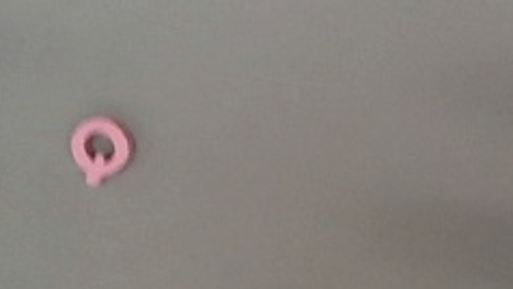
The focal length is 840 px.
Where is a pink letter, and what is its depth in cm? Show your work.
Position in the image: (98, 149)
Edge pixels: (87, 118), (117, 173)
Size in pixels = √((117 - 87)² + (173 - 118)²) = 63 px
Physical size ≈ 3.5 cm
Distance from the camera = focal length × physical size / size in pixels = 840 × 3.5 / 63 = 46.7 cm
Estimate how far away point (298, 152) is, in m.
0.473
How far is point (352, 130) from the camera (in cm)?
47.0
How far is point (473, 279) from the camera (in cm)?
48.4
